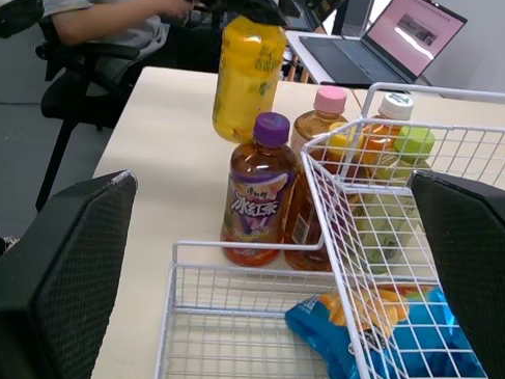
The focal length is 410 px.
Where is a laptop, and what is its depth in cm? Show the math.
Position in the image: (415, 28)
Edges: (329, 74), (452, 11)
Apparent size = √((452 - 329)² + (74 - 11)²) = 138 px
Actual size ≈ 35.2 cm
Distance from the camera = focal length · actual size / apparent size = 410 · 35.2 / 138 = 104.6 cm
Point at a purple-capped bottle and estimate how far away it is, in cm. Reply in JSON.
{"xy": [262, 164], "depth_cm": 33.4}
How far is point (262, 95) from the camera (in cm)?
37.1
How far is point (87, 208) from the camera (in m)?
0.073
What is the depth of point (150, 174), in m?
0.482
